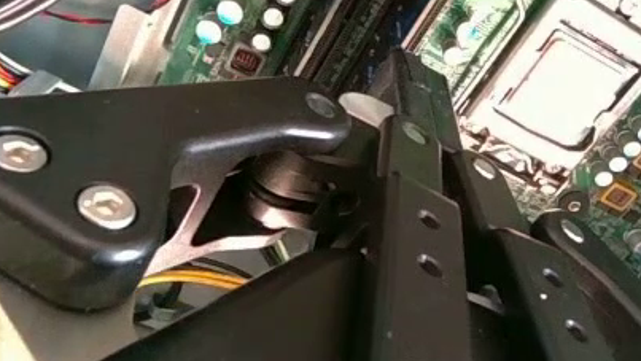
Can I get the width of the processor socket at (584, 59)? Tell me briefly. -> The true width of the processor socket at (584, 59) is 5.4 cm.
